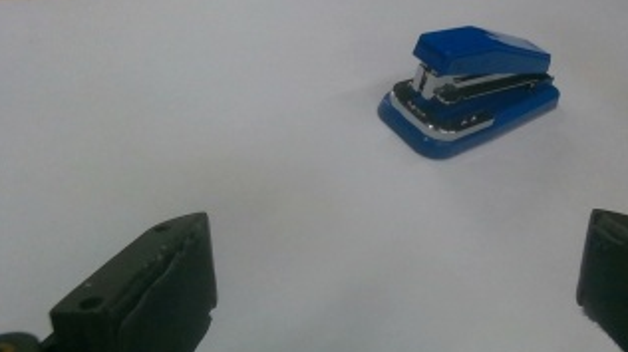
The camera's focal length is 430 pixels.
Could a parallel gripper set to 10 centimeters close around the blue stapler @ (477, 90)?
Yes.

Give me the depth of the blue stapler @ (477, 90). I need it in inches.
The blue stapler @ (477, 90) sits about 10.0 inches away.

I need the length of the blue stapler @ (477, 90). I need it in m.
Approximately 0.109 meters.

